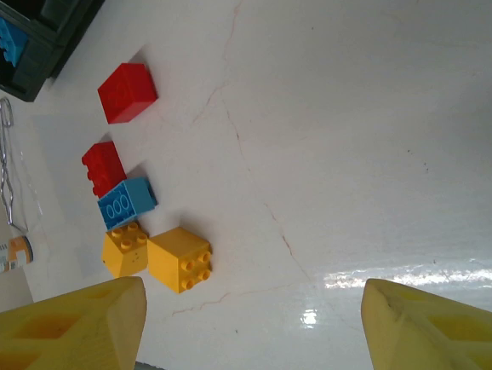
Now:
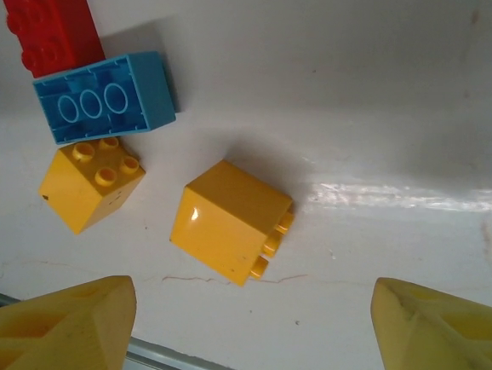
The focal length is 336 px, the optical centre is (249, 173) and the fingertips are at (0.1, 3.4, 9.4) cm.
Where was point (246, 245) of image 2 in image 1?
[172, 266]
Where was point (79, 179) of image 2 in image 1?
[113, 247]
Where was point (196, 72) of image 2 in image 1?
[159, 183]
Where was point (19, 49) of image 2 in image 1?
[92, 186]
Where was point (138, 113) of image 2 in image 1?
[131, 207]
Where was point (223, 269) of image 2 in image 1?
[169, 285]
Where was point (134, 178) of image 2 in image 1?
[143, 245]
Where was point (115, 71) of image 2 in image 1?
[122, 188]
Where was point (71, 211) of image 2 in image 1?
[113, 267]
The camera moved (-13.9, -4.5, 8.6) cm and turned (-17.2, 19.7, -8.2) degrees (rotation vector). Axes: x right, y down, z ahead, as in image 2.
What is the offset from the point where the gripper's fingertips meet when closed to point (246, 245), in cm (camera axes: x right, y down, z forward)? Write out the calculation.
Same point in image 1: (172, 266)
Lens distortion: small
Corrected for the turn = (172, 266) rotated by (17.2, -19.7, 8.2) degrees = (32, 146)
Parallax in x = 32 - 246 = -214 px
Pixels from centre = 32 - 249 = -217 px
Depth = (focal length × move right - pixels from centre × move ahead) / parallax = (336 × (-13.9) - (-217) × 8.6) / (-214) = (-4670.4 - (-1866.2)) / (-214) = -2804.2 / (-214) = 13.1 cm
Right of the camera = (x - centre x) × depth / focal length = (246 - 249) × 13.1 / 336 = -0.1 cm
Down from the camera = (y - centre y) × depth / focal length = (245 - 173) × 13.1 / 336 = 2.8 cm
From the fingertips = (right, down, depth) - fingertips = (-0.1, 2.8, 13.1) - (0.1, 3.4, 9.4) = (-0.2, -0.6, 3.7) cm
Is that point where the fingertips would close? no
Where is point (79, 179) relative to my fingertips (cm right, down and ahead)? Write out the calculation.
Same point in image 1: (113, 247)
Lens distortion: small
Corrected for the turn = (113, 247) rotated by (17.2, -19.7, 8.2) degrees = (-52, 115)
Parallax in x = -52 - 79 = -131 px
Pixels from centre = -52 - 249 = -301 px
Depth = (focal length × move right - pixels from centre × move ahead) / parallax = (336 × (-13.9) - (-301) × 8.6) / (-131) = (-4670.4 - (-2588.6)) / (-131) = -2081.8 / (-131) = 15.9 cm
Right of the camera = (x - centre x) × depth / focal length = (79 - 249) × 15.9 / 336 = -8.0 cm
Down from the camera = (y - centre y) × depth / focal length = (179 - 173) × 15.9 / 336 = 0.3 cm
From the fingertips = (right, down, depth) - fingertips = (-8.0, 0.3, 15.9) - (0.1, 3.4, 9.4) = (-8.1, -3.1, 6.5) cm
Is that point where the fingertips would close? no
